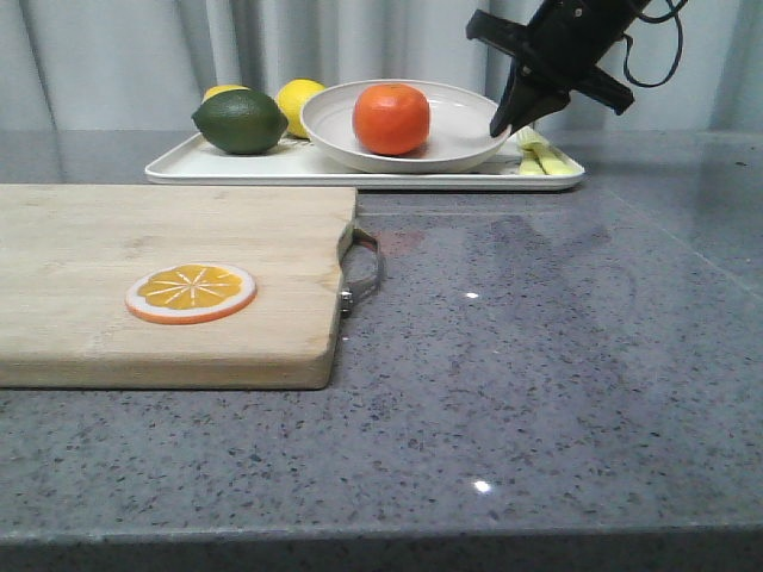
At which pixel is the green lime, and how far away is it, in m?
(229, 123), 0.572 m
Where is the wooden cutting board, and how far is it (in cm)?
(194, 312), 24.7 cm
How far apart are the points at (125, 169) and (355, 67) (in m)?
0.34
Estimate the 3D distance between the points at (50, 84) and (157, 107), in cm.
14.0
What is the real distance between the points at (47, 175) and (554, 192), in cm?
64.1
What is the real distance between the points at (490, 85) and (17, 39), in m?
0.58
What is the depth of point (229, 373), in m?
0.23
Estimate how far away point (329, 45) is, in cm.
81.4
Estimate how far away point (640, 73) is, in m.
0.78
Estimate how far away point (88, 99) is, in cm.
74.9
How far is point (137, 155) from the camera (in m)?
0.76
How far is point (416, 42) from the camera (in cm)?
75.3
